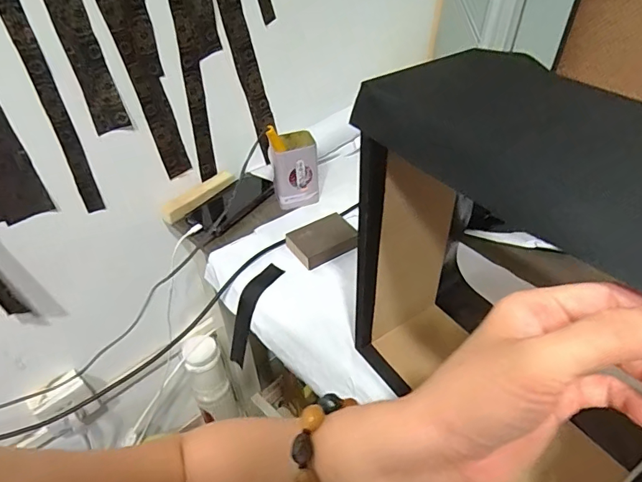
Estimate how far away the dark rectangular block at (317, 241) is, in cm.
68.1
